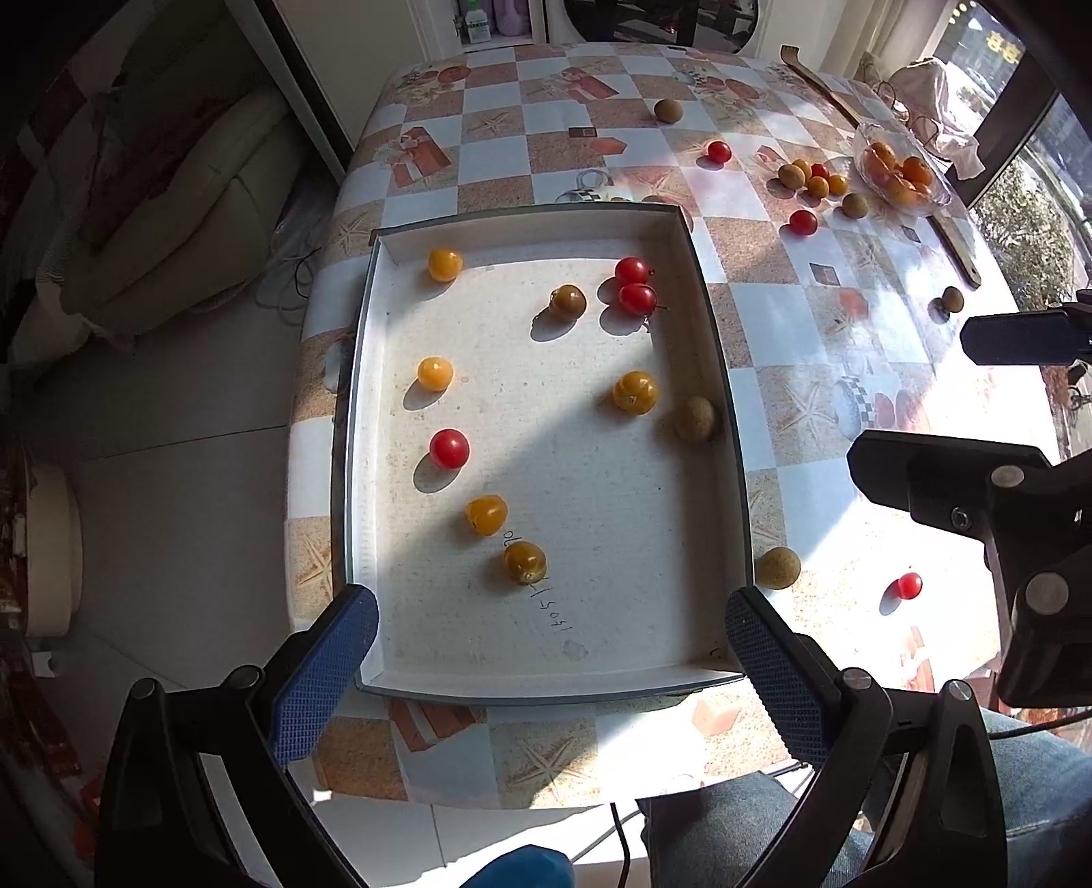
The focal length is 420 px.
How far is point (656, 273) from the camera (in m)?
0.260
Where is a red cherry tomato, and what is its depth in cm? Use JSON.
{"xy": [449, 448], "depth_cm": 22.1}
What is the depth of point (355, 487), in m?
0.216
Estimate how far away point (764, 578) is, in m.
0.208
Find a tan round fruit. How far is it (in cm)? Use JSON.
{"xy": [779, 568], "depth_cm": 20.3}
